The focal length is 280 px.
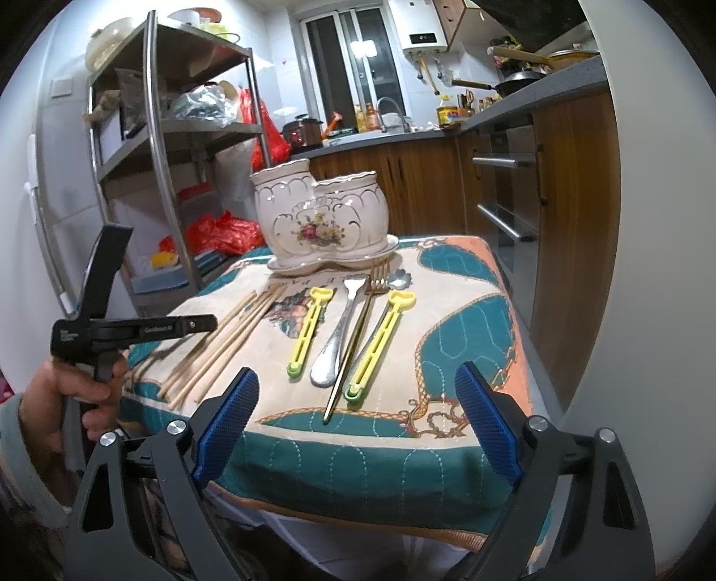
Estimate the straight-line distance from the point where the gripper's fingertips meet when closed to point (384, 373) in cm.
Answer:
5.5

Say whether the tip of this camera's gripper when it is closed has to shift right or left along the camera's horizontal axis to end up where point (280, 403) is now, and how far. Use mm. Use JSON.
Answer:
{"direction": "left", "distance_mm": 53}

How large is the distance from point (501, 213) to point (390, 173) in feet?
2.87

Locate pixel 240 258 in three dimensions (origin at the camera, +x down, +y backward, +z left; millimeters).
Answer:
(-71, -490, 224)

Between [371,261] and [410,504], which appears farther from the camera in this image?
[371,261]

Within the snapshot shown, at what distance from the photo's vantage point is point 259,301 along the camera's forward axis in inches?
12.94

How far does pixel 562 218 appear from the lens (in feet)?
1.50

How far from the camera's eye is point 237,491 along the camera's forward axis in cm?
14.6

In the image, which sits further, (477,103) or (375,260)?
(477,103)

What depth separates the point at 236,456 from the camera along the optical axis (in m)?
0.14

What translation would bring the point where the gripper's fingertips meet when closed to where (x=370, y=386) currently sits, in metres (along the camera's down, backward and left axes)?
(0.022, -0.043, -0.007)

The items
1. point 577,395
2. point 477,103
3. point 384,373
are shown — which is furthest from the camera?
point 477,103

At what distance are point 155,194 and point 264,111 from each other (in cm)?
88.3

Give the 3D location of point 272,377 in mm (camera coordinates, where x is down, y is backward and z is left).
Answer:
(62, -194, 64)

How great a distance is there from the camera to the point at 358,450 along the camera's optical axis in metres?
0.13

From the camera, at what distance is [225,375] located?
0.671 ft

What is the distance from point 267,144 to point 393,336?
102.6 centimetres

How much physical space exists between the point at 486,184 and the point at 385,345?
108.9 cm

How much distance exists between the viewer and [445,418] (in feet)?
0.45

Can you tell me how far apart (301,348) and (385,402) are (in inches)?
3.44

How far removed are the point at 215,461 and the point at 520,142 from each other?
0.85 meters

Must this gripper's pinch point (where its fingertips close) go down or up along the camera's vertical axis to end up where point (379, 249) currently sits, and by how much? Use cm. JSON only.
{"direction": "up", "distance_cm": 9.6}

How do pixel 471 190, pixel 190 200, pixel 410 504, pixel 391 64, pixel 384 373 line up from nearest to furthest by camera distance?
pixel 410 504, pixel 384 373, pixel 190 200, pixel 471 190, pixel 391 64

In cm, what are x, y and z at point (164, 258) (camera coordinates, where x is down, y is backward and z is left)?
(-10.9, -66.2, 57.1)

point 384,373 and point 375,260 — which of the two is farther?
point 375,260

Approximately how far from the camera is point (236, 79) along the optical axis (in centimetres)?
118.9

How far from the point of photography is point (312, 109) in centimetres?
189.0
